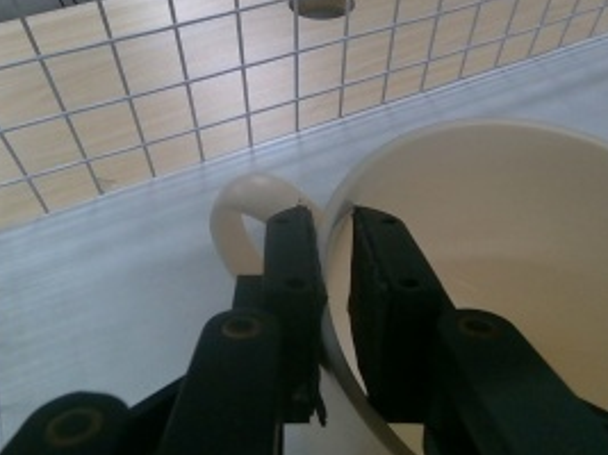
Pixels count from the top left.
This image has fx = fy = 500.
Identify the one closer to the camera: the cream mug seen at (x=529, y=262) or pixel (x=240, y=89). The cream mug seen at (x=529, y=262).
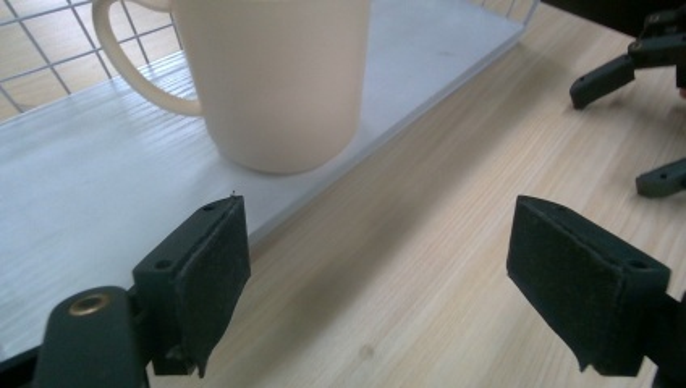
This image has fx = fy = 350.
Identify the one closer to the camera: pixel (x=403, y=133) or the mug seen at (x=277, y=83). The mug seen at (x=277, y=83).
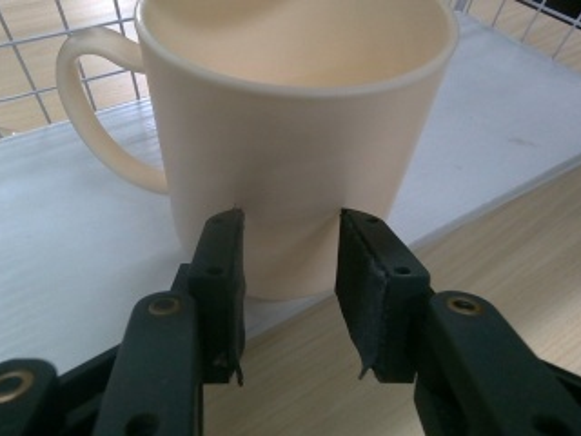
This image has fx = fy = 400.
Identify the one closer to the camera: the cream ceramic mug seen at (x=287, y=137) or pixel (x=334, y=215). The cream ceramic mug seen at (x=287, y=137).
